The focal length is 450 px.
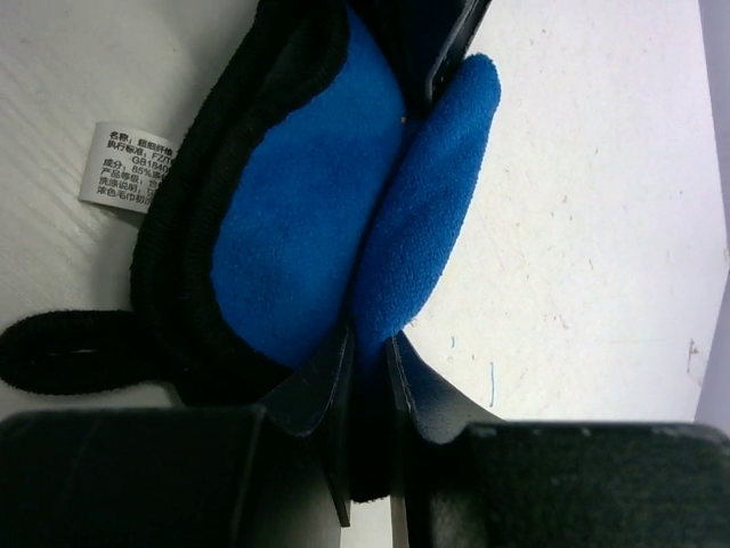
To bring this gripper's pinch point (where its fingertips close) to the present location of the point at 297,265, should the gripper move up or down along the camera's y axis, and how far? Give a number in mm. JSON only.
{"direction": "up", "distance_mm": 23}

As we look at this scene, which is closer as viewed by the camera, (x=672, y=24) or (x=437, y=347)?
(x=437, y=347)

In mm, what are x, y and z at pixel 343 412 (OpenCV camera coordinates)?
(-6, 28, 95)

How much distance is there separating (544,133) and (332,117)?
17.5 cm

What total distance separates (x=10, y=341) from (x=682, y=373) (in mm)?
634

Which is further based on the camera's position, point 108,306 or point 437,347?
point 437,347

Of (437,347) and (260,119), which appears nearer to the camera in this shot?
(260,119)

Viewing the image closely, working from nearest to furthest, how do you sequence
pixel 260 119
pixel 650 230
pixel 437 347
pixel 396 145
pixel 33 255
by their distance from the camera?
pixel 33 255 < pixel 260 119 < pixel 396 145 < pixel 437 347 < pixel 650 230

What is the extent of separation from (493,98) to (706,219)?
590mm

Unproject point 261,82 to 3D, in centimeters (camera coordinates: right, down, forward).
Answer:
(-3.3, -5.8, 13.1)

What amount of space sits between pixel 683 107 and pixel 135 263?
0.578m

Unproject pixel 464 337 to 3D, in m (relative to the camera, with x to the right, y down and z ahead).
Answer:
(0.045, 0.028, 0.221)

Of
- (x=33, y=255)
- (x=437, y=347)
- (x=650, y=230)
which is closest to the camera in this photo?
(x=33, y=255)

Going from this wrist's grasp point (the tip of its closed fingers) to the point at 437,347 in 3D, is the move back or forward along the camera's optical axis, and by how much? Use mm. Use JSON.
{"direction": "forward", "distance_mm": 58}

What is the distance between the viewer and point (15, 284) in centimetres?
10.1

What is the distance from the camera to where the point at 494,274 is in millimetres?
237

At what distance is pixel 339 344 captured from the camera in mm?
121

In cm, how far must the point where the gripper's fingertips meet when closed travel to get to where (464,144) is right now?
7.4

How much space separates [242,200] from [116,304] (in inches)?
1.68

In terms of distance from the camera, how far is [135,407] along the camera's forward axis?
0.119 metres

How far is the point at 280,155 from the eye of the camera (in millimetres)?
133

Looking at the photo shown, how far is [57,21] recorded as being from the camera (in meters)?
0.104

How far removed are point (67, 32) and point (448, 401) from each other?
12.1cm

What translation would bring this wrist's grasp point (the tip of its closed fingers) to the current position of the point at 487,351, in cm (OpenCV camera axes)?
(6.1, 1.9, 8.7)

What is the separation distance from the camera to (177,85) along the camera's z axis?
123 mm

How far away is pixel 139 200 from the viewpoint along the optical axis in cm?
11.8

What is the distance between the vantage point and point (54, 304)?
106 mm
